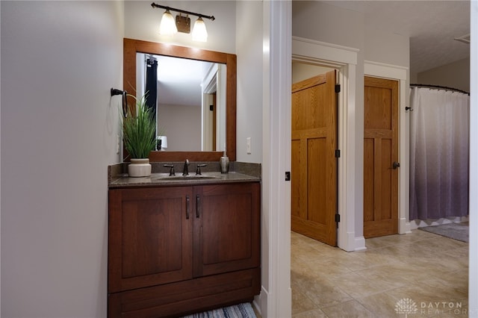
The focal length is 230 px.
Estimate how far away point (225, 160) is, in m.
2.049
